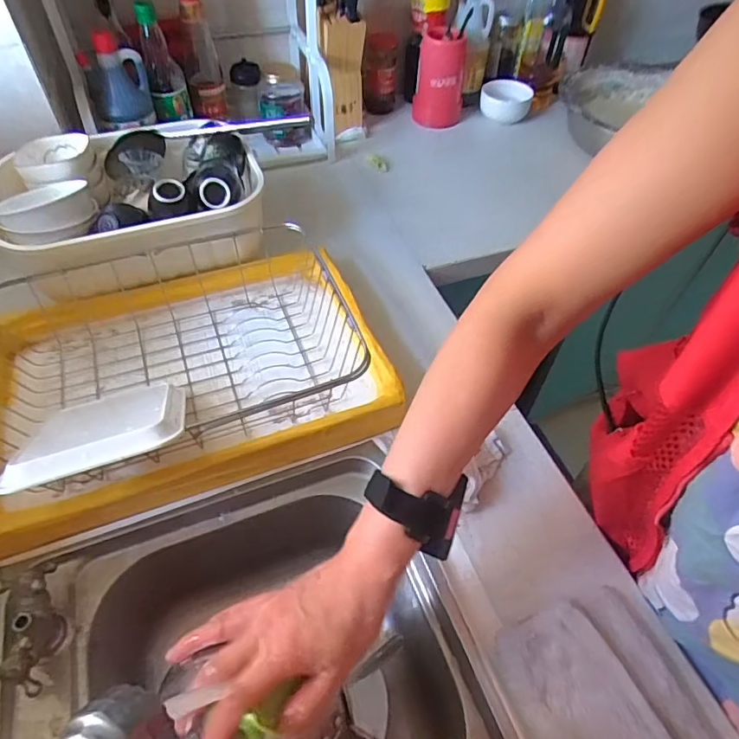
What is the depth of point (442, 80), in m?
1.00
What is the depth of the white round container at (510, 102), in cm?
109.0
